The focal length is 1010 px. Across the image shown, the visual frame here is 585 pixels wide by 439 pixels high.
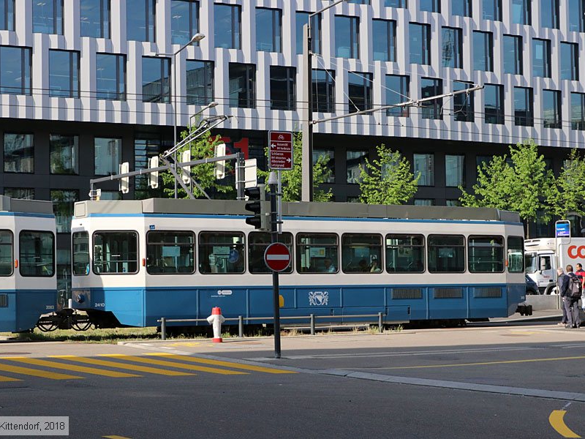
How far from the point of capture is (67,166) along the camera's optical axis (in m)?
50.0

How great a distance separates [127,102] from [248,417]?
130 feet

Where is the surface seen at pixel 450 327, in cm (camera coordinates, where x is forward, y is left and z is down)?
(2943, -459, 314)

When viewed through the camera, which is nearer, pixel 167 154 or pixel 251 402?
pixel 251 402

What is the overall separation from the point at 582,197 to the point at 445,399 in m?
47.7

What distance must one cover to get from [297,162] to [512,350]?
93.9 ft

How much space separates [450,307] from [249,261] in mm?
6405

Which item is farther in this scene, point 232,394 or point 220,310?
point 220,310

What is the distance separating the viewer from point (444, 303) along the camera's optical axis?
92.5 ft

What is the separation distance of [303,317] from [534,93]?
3843 centimetres

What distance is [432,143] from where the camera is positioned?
5896cm

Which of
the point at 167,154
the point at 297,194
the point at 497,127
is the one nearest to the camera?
the point at 167,154

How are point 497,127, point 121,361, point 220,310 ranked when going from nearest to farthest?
1. point 121,361
2. point 220,310
3. point 497,127

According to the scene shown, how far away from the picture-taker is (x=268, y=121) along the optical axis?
5143cm

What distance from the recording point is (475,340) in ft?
78.3

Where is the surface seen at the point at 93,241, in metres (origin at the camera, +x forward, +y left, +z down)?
(24.22, 4.79, 0.52)

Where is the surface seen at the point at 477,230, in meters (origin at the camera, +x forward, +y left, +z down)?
(28.83, -5.29, 0.30)

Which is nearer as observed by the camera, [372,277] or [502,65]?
[372,277]

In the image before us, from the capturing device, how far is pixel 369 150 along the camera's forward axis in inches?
2252

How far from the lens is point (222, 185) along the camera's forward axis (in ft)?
162

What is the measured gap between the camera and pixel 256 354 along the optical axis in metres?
19.7

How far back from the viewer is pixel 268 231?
62.6ft

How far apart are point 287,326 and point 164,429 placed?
632 inches
